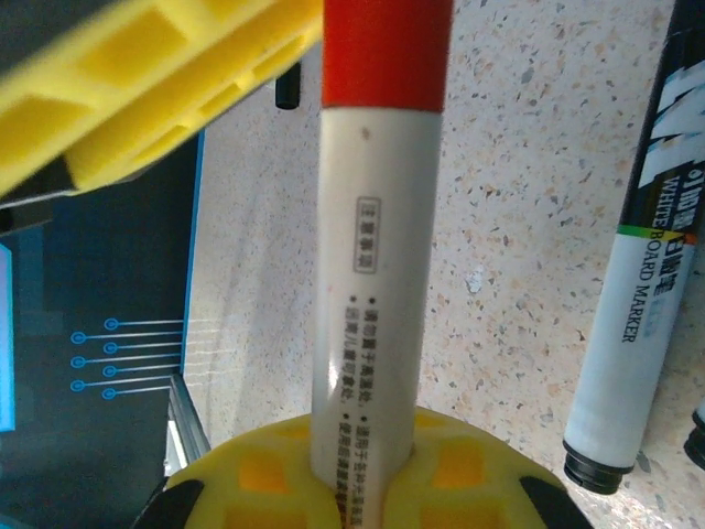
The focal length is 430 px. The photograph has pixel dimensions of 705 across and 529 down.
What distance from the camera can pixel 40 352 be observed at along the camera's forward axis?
0.566 m

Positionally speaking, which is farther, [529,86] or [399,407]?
[529,86]

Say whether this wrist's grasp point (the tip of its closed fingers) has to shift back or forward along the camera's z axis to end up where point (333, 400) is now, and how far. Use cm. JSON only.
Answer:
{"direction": "back", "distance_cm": 3.1}

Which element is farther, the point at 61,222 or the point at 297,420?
the point at 61,222

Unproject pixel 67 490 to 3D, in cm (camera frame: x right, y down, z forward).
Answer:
(-42.4, 32.9, 63.2)

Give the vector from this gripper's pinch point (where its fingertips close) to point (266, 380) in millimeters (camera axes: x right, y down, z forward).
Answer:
(-69, 51, 239)

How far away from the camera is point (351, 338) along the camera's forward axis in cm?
5.9

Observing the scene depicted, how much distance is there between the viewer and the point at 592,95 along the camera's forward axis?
0.401ft

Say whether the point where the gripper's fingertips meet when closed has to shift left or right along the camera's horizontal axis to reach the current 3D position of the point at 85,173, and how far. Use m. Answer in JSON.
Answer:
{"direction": "left", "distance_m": 0.038}

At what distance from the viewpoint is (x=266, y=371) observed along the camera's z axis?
0.332m

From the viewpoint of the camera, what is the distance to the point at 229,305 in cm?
42.0

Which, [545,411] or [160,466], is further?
[160,466]

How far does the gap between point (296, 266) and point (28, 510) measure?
63.6 cm

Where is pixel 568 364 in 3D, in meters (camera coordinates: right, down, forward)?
(0.064, 0.028, 0.127)

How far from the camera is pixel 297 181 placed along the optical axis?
0.953ft

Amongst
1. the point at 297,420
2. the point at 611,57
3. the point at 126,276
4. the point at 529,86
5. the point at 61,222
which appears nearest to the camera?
the point at 297,420

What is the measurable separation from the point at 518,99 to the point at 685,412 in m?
0.103

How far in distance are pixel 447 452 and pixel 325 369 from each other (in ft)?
0.086

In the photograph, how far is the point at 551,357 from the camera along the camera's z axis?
132mm

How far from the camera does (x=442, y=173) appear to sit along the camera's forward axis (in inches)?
6.83

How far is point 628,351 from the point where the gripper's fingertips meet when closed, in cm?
6.5

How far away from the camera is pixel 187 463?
561 millimetres

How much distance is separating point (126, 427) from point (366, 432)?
2.365ft

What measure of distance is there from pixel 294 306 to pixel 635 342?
0.219 meters

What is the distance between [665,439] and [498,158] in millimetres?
96

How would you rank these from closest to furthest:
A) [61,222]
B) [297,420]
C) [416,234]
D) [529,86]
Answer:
[416,234] < [297,420] < [529,86] < [61,222]

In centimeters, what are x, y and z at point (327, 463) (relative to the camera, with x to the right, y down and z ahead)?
(-0.4, 2.9, 6.4)
